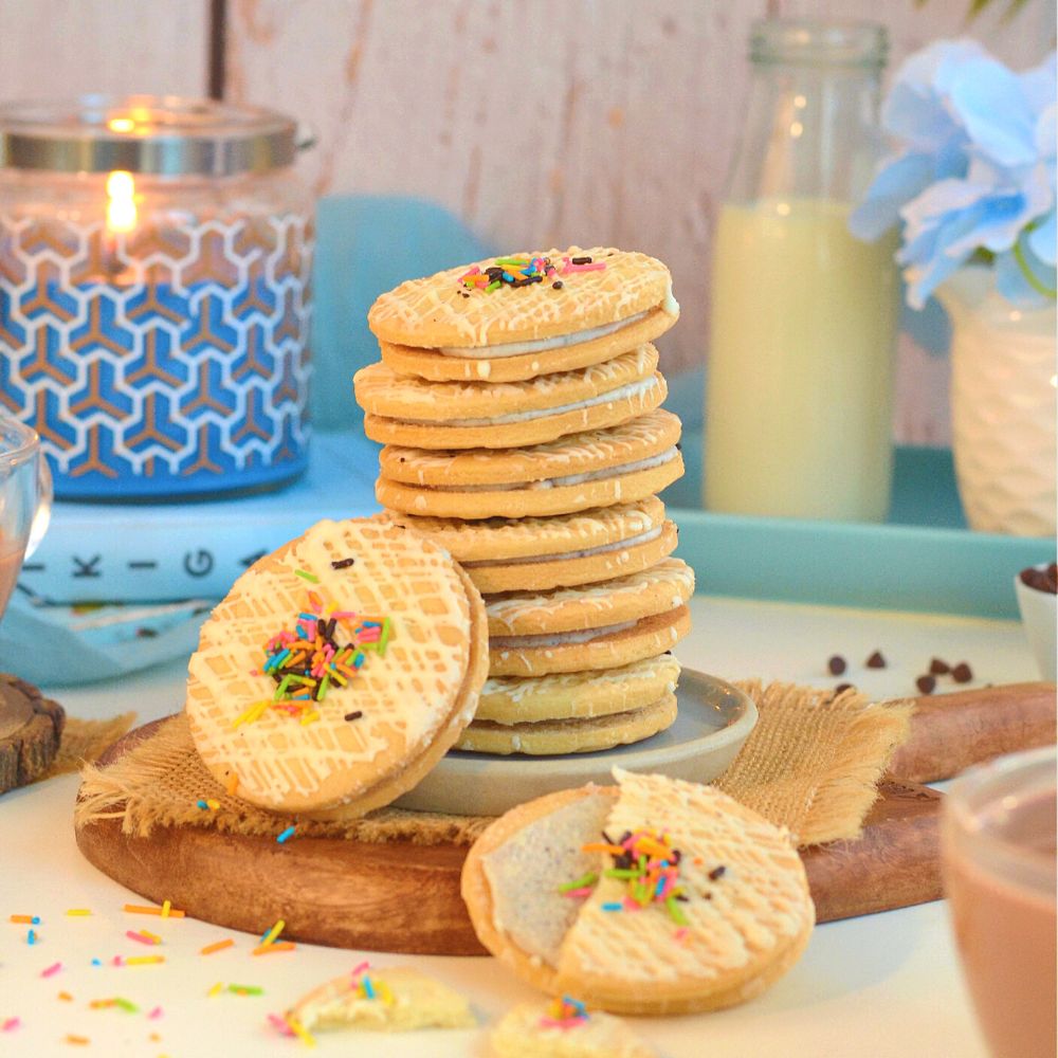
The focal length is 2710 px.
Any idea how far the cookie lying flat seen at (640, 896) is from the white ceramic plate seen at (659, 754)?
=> 5.9 cm.
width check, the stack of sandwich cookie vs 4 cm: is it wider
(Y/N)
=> Y.
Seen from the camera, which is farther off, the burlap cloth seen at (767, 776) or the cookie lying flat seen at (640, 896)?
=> The burlap cloth.
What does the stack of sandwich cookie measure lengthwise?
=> 10.0 cm.
